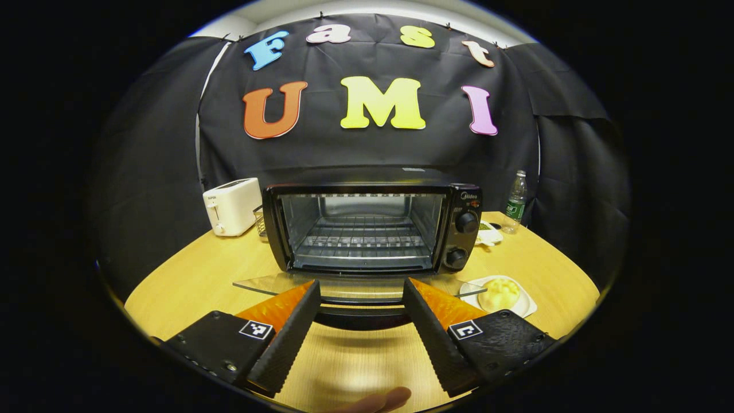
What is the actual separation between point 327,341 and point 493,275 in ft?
1.01

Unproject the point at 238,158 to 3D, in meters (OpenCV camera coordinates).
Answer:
(-0.526, -0.248, 0.600)

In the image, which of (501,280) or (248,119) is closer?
(501,280)

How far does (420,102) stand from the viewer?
56.3cm

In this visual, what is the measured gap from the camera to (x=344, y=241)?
1.154 feet

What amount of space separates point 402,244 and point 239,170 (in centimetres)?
70.9

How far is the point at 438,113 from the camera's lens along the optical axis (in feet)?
1.86

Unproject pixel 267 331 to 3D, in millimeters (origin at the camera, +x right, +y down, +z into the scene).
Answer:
(-47, 66, 60)

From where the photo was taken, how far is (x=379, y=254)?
1.025ft

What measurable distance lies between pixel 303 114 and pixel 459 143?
0.61m

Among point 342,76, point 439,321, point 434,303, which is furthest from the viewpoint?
point 342,76

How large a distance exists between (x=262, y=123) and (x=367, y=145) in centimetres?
44.3

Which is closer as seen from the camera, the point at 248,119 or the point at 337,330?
the point at 337,330

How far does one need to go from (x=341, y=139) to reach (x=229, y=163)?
0.50 m

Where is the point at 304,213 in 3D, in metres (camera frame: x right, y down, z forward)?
(-0.119, 0.006, 0.347)

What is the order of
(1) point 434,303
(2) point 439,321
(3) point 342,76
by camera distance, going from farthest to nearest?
(3) point 342,76, (1) point 434,303, (2) point 439,321

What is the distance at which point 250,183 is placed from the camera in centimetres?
48.6

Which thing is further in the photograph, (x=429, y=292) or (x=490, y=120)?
(x=490, y=120)

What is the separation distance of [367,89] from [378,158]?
32.6 centimetres

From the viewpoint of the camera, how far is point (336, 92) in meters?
0.55

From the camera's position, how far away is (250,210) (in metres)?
0.48

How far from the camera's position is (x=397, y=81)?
1.769 ft

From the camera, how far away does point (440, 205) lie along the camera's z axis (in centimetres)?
23.6
